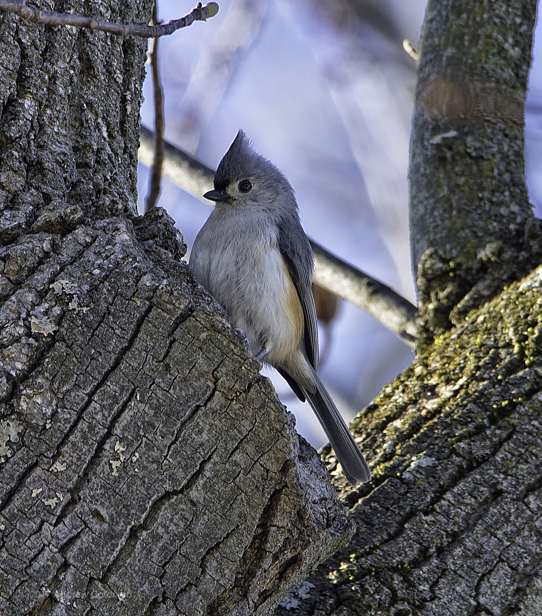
[request] What depth would a depth sensor at the camera report for the small gray bird located at 268,283? Round it. Say it as you would aloud.
[reply] thirty-six centimetres
[request] What is the distance between the camera and the thin branch located at 323,259? Round it. Say it as you would aloud.
[reply] forty-three centimetres
[request] What's the camera's distance to point 63,274? Round it. Say it as you would aloud.
[reply] twenty-six centimetres
[request] distance from camera to point 121,75? Round it. Say it as you would aloud.
[reply] thirty-two centimetres
[request] From this vantage point, how far off is point 133,45? Round it. Say it as you would aloud.
[reply] thirty-three centimetres
[request] How far away does point 428,437 sit from the point where this was shot? Round it. Say it as you would aloud.
[reply] thirty-two centimetres
[request] The thin branch located at 323,259 is how far from the small gray bird located at 268,283? Round it. Say it as you would aloud.
[reply] eight centimetres
